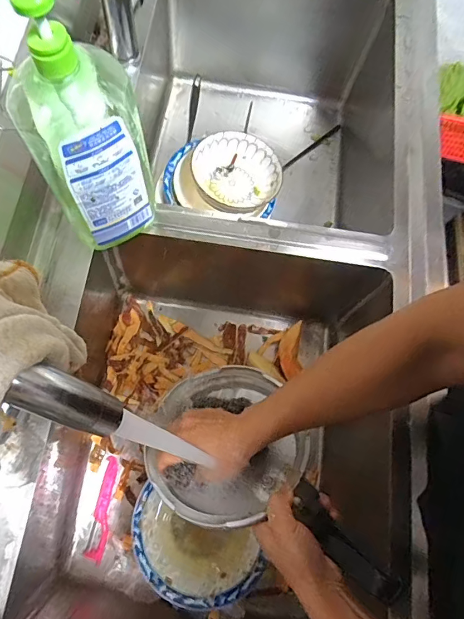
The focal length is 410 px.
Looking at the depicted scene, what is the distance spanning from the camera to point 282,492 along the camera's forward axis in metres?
0.431

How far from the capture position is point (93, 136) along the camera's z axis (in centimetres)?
37.3

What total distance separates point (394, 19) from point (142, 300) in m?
0.673

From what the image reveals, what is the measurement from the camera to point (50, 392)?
170 mm

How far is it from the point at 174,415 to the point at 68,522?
1.032 ft

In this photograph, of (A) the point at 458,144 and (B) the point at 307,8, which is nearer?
(B) the point at 307,8

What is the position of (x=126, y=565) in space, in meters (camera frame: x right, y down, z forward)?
(-0.173, 0.418, 0.622)

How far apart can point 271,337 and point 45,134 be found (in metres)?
0.516

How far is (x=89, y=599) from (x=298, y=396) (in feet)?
1.457

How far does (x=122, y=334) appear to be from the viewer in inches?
29.88

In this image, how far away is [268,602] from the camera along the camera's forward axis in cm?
64.5

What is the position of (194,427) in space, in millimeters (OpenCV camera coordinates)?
(-45, 134, 450)

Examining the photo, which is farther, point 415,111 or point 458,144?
point 458,144

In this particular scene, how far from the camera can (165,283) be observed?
857 mm

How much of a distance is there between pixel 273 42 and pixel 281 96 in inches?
4.34

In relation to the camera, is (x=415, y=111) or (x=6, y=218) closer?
(x=6, y=218)

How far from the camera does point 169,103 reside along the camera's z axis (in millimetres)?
1030

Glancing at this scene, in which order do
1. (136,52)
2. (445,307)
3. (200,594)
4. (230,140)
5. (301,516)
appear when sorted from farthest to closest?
1. (230,140)
2. (136,52)
3. (200,594)
4. (301,516)
5. (445,307)

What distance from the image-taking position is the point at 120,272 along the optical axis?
0.697 metres

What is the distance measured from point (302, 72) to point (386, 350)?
87.4 cm

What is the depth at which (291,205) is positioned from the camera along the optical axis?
92.8 centimetres

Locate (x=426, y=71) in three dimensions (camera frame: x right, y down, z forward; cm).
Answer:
(32.3, -40.3, 76.9)

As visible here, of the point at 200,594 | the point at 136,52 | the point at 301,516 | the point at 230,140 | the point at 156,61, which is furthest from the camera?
the point at 156,61
